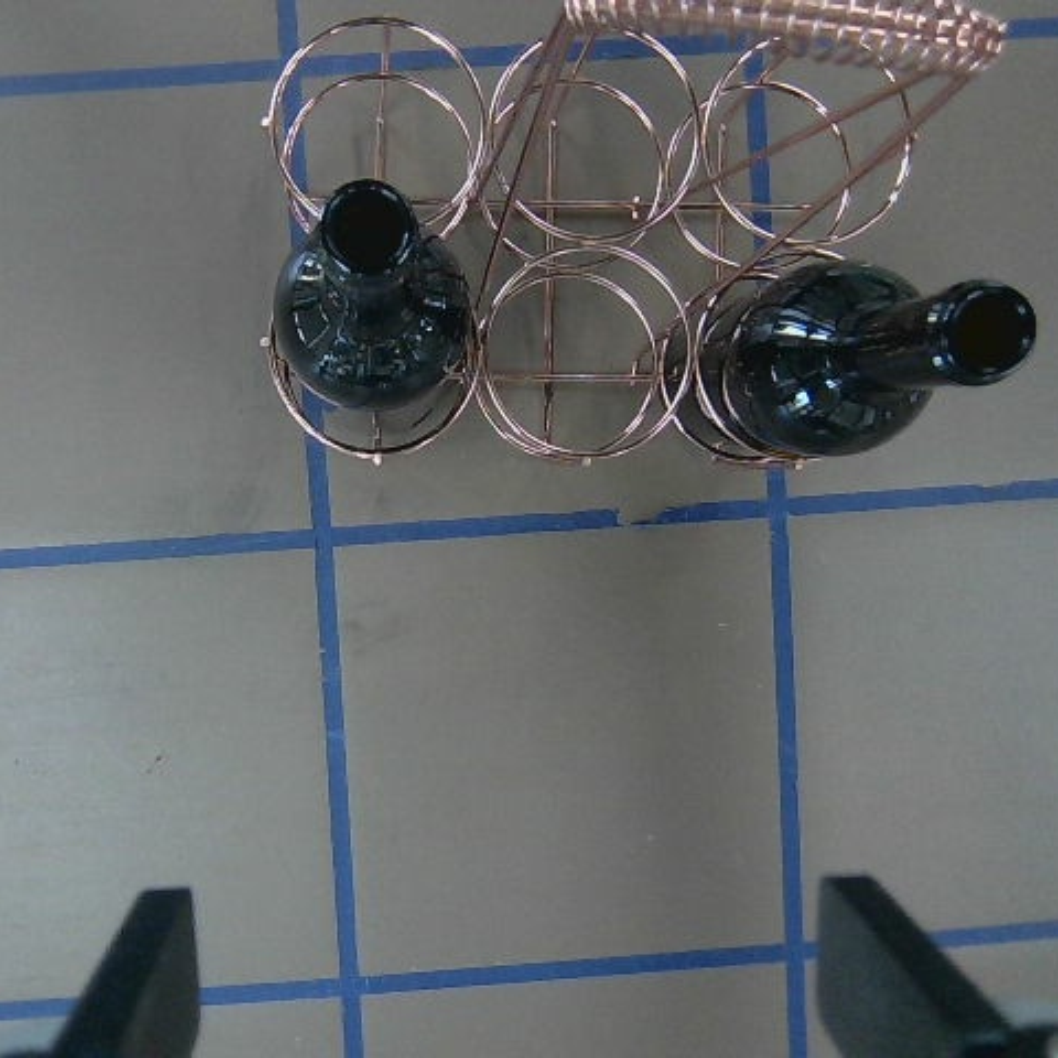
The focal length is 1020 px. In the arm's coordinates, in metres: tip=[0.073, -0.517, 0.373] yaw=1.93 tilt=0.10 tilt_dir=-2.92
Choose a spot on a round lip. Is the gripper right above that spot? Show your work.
Round lip: at (353, 192)
Going straight down, the gripper lands at: (440, 644)
Error right in the picture ≈ -0.027 m
Error up in the picture ≈ 0.149 m
Picture right, in the arm's axes = (cos(yaw), sin(yaw)) = (cos(1.93), sin(1.93)) = (-0.352, 0.936)
Picture up, in the arm's axes = (-sin(yaw), cos(yaw)) = (-0.936, -0.352)
Move = error right * picture right + error up * picture up = -0.027 * (-0.352, 0.936) + 0.149 * (-0.936, -0.352) = (-0.130, -0.078) m
Goal = tip + move = (0.073, -0.517) + (-0.130, -0.078) = (-0.057, -0.595) m
Distance to move = sqrt((-0.130)^2 + (-0.078)^2) = 0.152 m
Lined up (within 0.02 m)? 0.152 >= 0.02, so no
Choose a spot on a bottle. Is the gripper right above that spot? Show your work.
Bottle: at (371, 309)
Going straight down, the gripper lands at: (440, 644)
Error right in the picture ≈ -0.026 m
Error up in the picture ≈ 0.128 m
Picture right, in the arm's axes = (cos(yaw), sin(yaw)) = (cos(1.93), sin(1.93)) = (-0.352, 0.936)
Picture up, in the arm's axes = (-sin(yaw), cos(yaw)) = (-0.936, -0.352)
Move = error right * picture right + error up * picture up = -0.026 * (-0.352, 0.936) + 0.128 * (-0.936, -0.352) = (-0.111, -0.069) m
Goal = tip + move = (0.073, -0.517) + (-0.111, -0.069) = (-0.038, -0.586) m
Distance to move = sqrt((-0.111)^2 + (-0.069)^2) = 0.131 m
Lined up (within 0.02 m)? 0.131 >= 0.02, so no
